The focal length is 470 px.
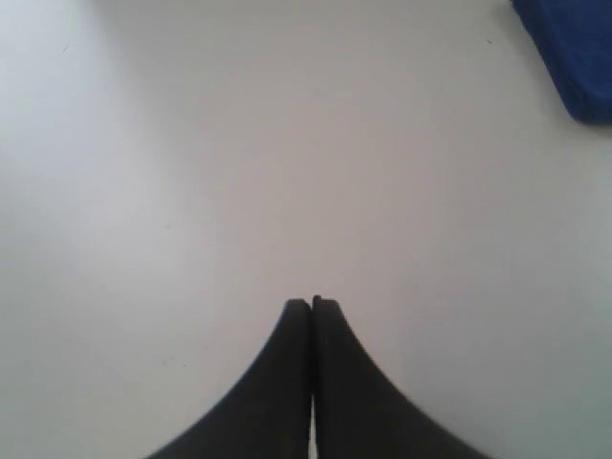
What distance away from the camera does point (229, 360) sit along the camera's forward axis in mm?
220

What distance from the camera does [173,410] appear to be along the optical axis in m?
0.21

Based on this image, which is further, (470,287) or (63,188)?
(63,188)

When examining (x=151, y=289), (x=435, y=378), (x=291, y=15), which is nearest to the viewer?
(x=435, y=378)

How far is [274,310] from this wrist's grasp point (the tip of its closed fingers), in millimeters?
118

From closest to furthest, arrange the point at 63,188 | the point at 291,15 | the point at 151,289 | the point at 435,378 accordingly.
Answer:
the point at 435,378 < the point at 151,289 < the point at 63,188 < the point at 291,15

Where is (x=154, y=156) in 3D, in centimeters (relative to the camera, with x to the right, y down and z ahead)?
(-10.2, -3.5, 32.2)

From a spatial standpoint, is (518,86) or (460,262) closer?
(460,262)

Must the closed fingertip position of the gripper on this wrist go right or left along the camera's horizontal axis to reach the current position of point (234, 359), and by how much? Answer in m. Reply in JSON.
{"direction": "left", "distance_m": 0.034}

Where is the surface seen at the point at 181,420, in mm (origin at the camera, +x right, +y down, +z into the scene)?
(-53, 92, 206)

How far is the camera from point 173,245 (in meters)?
0.27

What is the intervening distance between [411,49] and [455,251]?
0.19 meters

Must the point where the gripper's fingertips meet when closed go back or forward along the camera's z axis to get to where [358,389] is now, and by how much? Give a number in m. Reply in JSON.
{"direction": "back", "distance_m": 0.043}

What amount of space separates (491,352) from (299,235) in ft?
0.36

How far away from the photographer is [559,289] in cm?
21.8

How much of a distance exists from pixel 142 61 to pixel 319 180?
0.22 metres

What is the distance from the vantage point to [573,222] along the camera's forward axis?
241 mm

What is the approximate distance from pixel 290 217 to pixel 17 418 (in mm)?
162

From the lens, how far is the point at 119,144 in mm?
335

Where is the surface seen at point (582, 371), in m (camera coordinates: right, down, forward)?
(0.114, 0.067, 0.195)

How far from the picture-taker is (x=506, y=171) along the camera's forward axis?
0.873 ft

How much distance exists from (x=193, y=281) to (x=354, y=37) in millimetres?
241

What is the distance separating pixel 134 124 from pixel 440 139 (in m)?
0.22

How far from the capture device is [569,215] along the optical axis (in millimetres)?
243

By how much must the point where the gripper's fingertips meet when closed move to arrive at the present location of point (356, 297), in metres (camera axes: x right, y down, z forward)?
(0.024, 0.012, 0.112)

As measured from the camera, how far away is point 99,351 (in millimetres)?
234
